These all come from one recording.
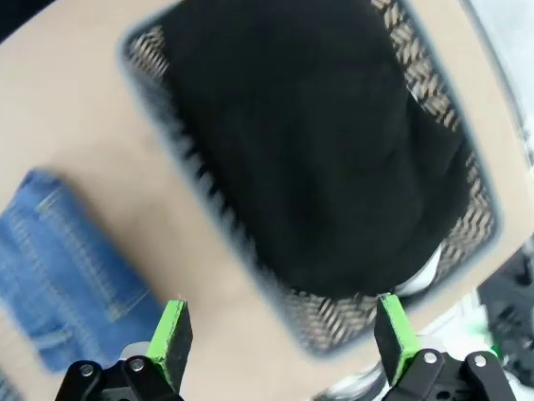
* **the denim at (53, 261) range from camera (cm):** 26.6
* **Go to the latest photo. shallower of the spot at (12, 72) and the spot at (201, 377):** spot at (12, 72)
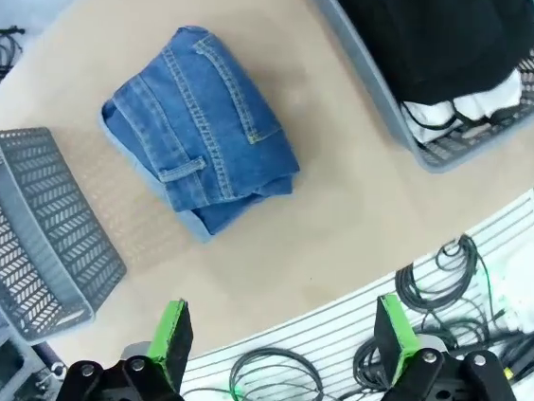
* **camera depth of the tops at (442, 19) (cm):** 22.1
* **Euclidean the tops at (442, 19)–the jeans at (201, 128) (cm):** 26.2
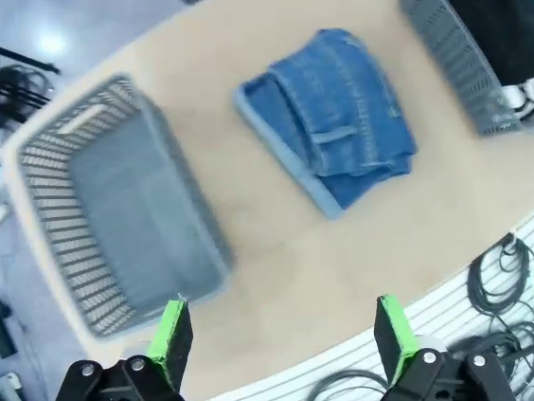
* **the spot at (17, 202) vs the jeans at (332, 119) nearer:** jeans at (332, 119)
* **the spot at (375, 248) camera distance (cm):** 49.9
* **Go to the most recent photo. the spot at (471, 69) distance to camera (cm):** 40.6
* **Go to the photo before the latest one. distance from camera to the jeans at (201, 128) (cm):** 36.2
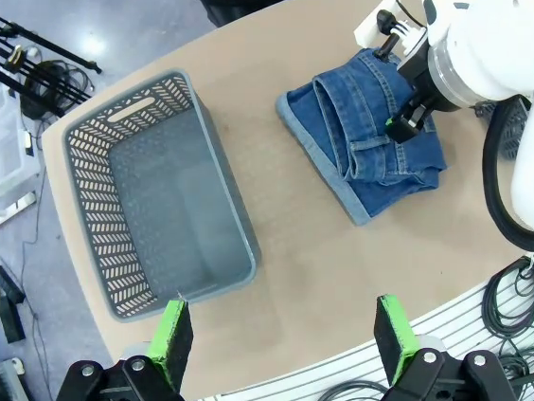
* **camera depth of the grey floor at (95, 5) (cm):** 161.5
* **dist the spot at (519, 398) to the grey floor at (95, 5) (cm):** 252.6
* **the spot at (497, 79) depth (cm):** 20.5
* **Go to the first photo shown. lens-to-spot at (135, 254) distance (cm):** 35.1
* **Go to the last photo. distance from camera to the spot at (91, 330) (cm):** 146.1
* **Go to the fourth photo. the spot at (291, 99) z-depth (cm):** 51.1
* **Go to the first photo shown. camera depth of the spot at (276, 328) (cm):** 39.1
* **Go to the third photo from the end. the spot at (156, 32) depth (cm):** 40.8
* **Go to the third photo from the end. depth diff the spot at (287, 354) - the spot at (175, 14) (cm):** 29.9
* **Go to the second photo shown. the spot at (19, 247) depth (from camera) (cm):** 52.3
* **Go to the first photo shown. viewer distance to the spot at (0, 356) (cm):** 34.7
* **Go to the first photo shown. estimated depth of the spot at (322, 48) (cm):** 15.3
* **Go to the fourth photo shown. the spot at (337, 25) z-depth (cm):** 54.0
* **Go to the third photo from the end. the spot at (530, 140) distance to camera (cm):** 39.4
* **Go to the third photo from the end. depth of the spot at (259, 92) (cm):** 39.1
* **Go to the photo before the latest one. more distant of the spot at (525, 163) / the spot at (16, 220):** spot at (16, 220)
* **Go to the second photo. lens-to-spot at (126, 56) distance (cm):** 42.1
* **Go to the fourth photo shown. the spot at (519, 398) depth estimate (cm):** 54.7
